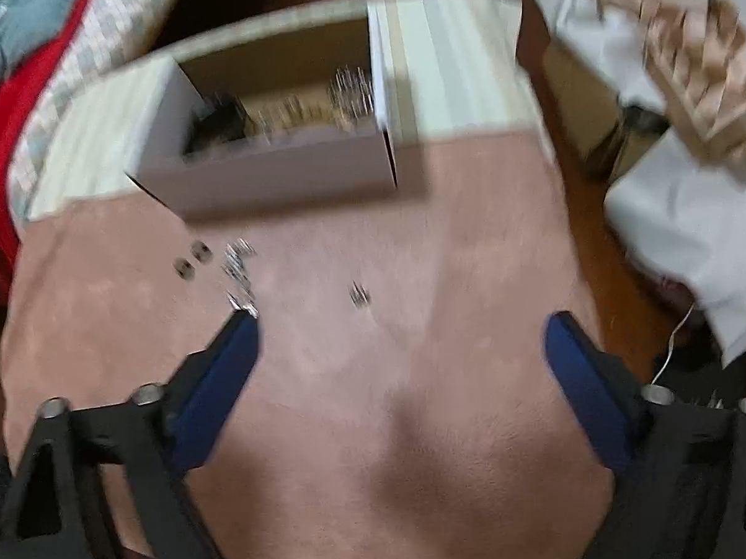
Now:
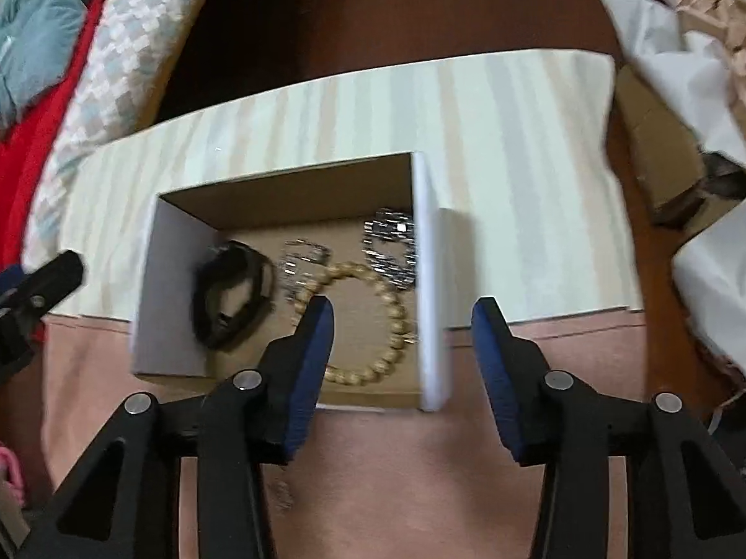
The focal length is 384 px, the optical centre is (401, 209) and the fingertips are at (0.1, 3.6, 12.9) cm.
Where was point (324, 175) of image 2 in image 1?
[302, 38]
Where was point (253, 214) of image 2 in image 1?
[243, 82]
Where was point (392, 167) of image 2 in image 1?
[353, 32]
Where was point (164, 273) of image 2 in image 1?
[167, 123]
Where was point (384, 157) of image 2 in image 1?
[348, 21]
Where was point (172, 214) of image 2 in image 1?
[182, 82]
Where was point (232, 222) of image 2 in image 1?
[224, 92]
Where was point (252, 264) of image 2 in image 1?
[239, 115]
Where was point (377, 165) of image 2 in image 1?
[343, 28]
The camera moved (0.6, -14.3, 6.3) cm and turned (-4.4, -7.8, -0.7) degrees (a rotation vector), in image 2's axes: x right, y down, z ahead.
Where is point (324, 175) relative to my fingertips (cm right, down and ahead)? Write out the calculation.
Match in image 1: (302, 38)
Lens distortion: too large to triangulate
Depth by eye ≈ 20.3 cm
Right of the camera = (x − centre x) × depth / focal length = (324 − 401) × 20.3 / 384 = -4.1 cm
Down from the camera = (y − centre y) × depth / focal length = (175 − 209) × 20.3 / 384 = -1.8 cm
Offset = (right, down, depth) − fingertips = (-4.1, -1.8, 20.3) − (0.1, 3.6, 12.9) = (-4.2, -5.4, 7.4) cm
If I closed now, would that point be between the fingertips? no
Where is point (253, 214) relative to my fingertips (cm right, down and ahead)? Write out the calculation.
Match in image 1: (243, 82)
Lens distortion: too large to triangulate
Depth by eye ≈ 24.7 cm
Right of the camera ≈ -10.1 cm
Down from the camera ≈ 0.4 cm
Offset = (right, down, depth) − fingertips = (-10.1, 0.4, 24.7) − (0.1, 3.6, 12.9) = (-10.2, -3.2, 11.8) cm
If I closed now, would that point be between the fingertips? no
